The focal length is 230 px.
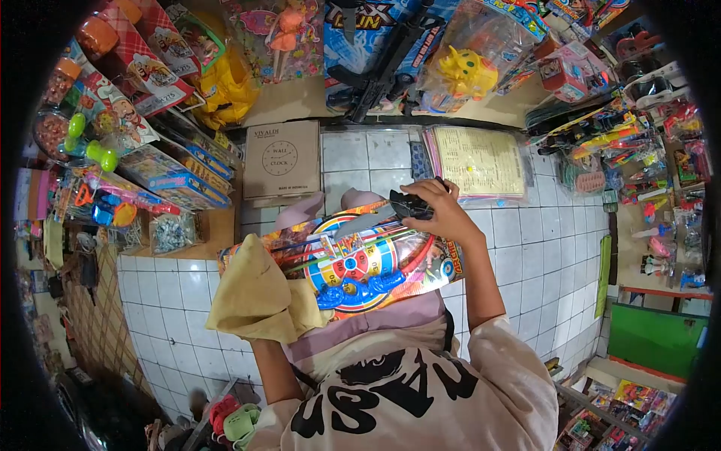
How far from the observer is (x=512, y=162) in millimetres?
978

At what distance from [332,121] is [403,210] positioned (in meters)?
0.727

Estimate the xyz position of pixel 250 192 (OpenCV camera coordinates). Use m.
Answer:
(-0.462, -0.162, 0.828)

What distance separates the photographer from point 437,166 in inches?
38.53

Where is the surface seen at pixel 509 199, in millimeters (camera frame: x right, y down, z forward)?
(731, -170, 1010)

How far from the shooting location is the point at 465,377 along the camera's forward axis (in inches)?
8.70

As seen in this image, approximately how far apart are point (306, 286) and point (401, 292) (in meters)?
0.166

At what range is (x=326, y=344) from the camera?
391 mm

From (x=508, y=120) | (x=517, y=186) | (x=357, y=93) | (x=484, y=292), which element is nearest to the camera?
(x=484, y=292)

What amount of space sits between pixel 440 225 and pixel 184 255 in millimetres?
947

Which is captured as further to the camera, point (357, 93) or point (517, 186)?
point (517, 186)

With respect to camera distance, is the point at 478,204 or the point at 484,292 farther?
the point at 478,204

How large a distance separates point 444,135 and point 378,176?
379 mm

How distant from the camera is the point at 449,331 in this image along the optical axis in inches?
16.06

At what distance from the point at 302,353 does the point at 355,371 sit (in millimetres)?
139

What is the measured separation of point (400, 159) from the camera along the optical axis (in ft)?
3.244

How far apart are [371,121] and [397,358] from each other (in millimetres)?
963

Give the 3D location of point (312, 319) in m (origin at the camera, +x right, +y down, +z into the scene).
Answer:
(-0.091, 0.146, 0.364)

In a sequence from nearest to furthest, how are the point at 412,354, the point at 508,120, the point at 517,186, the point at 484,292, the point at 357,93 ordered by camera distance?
the point at 412,354 → the point at 484,292 → the point at 357,93 → the point at 508,120 → the point at 517,186

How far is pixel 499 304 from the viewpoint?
13.37 inches

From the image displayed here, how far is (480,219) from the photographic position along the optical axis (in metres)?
1.011

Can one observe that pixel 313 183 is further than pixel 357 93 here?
Yes

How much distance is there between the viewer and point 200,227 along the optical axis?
2.368 feet
